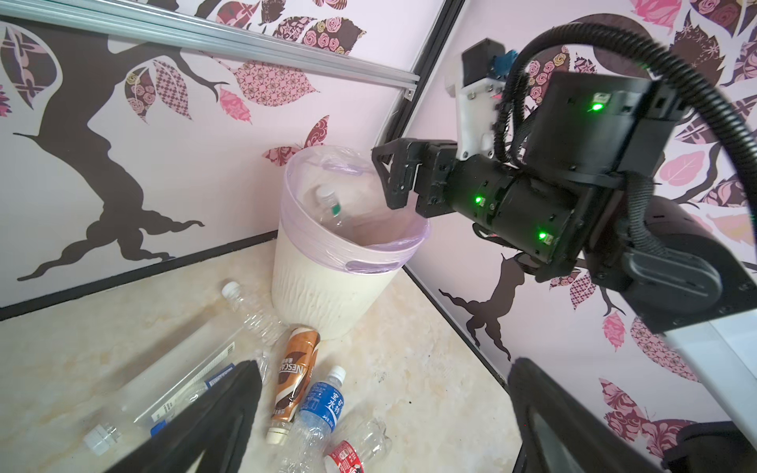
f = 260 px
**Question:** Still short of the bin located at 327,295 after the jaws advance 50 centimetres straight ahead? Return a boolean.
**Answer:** false

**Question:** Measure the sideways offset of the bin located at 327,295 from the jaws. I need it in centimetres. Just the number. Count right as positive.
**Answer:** -8.7

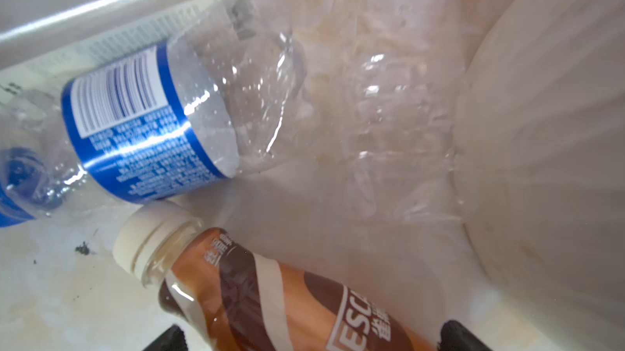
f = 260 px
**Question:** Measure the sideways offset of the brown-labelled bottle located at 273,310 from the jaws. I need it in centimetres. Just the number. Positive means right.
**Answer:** -1.2

